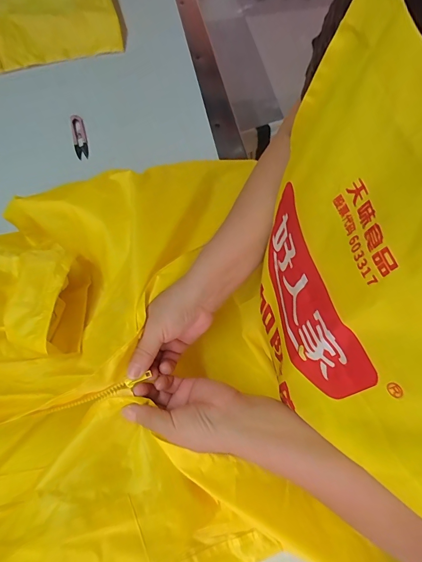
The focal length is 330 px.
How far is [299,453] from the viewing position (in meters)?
0.264

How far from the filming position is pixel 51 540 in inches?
9.90

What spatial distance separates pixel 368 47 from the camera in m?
0.193

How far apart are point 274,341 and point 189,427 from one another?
126mm

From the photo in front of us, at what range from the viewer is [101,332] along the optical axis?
0.363m

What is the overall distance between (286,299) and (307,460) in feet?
0.435

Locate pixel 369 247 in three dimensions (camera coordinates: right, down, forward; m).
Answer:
(0.087, -0.017, 0.184)

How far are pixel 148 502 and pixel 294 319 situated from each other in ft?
0.684

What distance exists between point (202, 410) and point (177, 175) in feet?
1.049

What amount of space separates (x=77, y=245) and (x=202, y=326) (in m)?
0.230

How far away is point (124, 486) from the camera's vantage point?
28.5cm

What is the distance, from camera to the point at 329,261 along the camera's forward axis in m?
0.212

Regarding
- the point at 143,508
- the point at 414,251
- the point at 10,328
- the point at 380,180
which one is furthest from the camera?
the point at 10,328

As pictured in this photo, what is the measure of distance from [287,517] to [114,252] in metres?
0.354

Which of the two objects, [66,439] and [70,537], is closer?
[70,537]

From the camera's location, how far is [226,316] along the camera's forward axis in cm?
42.6

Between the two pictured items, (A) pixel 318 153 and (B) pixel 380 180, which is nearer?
(B) pixel 380 180

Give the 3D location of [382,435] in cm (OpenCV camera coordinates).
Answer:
(10.3, 9.4, 19.5)

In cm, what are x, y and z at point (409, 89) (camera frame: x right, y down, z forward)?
(9.8, -9.4, 17.3)

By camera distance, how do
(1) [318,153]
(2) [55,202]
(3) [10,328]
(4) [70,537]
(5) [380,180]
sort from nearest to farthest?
(5) [380,180]
(1) [318,153]
(4) [70,537]
(3) [10,328]
(2) [55,202]

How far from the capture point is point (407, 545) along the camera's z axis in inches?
8.83

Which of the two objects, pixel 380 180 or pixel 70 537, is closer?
pixel 380 180

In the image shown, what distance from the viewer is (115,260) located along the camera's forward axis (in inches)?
16.89
